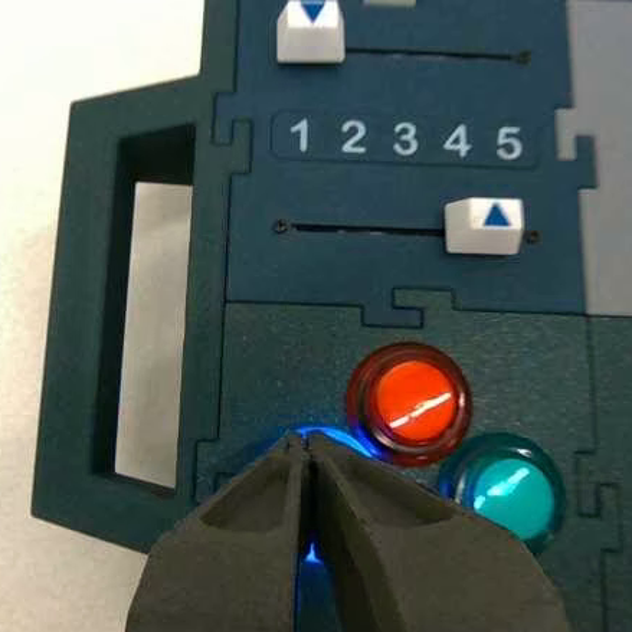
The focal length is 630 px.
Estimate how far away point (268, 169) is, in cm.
17.7
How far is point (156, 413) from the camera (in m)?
0.254
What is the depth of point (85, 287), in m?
0.171
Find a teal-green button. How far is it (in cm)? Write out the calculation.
Position in the image: (510, 495)
Opposite edges: (478, 472), (553, 516)
Size in pixels = √((553 - 478)² + (516 - 472)²) = 87 px
Actual size ≈ 2.2 cm
Distance = focal length · actual size / size in pixels = 630 · 2.2 / 87 = 15.9 cm
